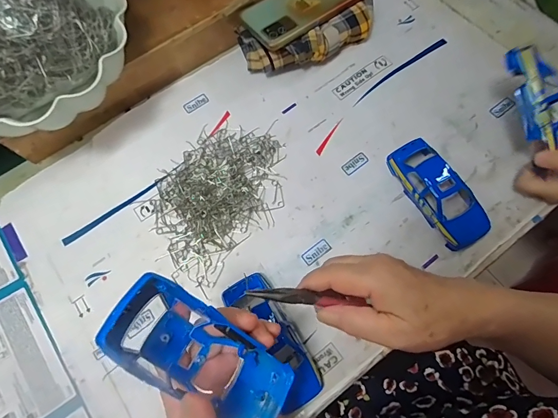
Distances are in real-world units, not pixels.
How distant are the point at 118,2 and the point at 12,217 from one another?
276 millimetres

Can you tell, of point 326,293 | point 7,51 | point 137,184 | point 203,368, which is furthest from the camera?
point 137,184

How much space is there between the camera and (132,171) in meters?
0.45

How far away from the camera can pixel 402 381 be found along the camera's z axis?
409 millimetres

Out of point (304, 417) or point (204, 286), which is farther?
point (204, 286)

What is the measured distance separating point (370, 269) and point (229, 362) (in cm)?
12.3

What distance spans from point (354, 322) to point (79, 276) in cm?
31.0

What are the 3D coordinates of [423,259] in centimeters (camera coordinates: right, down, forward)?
(15.7, 5.4, 38.5)

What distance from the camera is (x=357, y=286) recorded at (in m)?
0.27

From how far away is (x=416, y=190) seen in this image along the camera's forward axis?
0.39 m

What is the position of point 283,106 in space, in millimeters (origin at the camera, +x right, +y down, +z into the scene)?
(7, -134, 466)

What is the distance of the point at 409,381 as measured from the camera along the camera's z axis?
40.5 cm

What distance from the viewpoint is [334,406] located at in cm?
42.5

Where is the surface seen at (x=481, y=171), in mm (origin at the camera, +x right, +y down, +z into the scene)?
(237, -43, 410)

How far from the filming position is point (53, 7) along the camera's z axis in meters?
0.34

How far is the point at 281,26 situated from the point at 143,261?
0.32 meters

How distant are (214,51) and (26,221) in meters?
0.31

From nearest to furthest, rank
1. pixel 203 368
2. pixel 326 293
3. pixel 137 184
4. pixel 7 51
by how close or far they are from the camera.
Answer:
pixel 203 368, pixel 326 293, pixel 7 51, pixel 137 184

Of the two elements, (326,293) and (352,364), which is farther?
(352,364)

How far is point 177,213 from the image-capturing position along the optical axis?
0.42 metres

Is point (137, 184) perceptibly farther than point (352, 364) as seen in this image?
Yes

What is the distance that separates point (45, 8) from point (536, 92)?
1.558 ft

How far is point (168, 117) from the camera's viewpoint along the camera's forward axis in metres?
0.47
